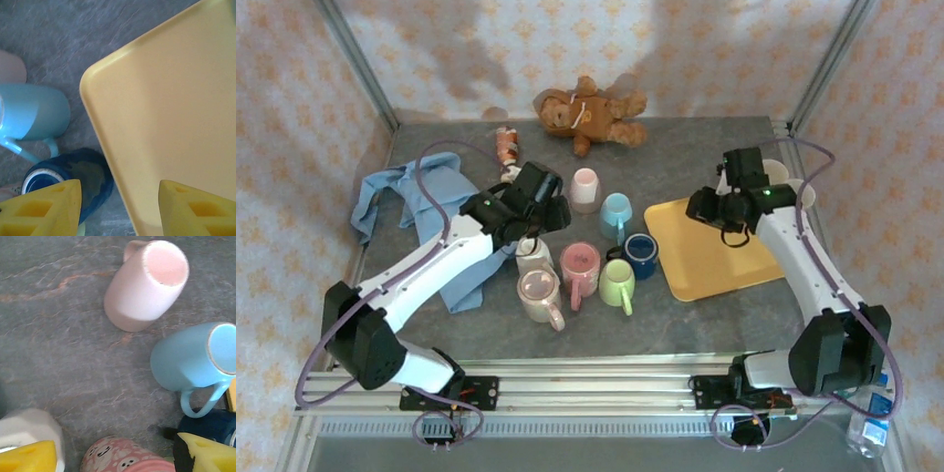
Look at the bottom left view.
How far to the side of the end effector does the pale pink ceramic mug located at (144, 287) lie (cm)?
2.9 right
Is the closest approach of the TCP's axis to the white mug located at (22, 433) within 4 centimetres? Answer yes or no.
No.
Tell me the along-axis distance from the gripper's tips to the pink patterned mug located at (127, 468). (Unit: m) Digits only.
0.047
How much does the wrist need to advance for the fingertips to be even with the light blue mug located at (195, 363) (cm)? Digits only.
13.6
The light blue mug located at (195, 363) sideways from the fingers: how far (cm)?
8.6 right
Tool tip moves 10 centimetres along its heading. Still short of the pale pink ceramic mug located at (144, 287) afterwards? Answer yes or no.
Yes.
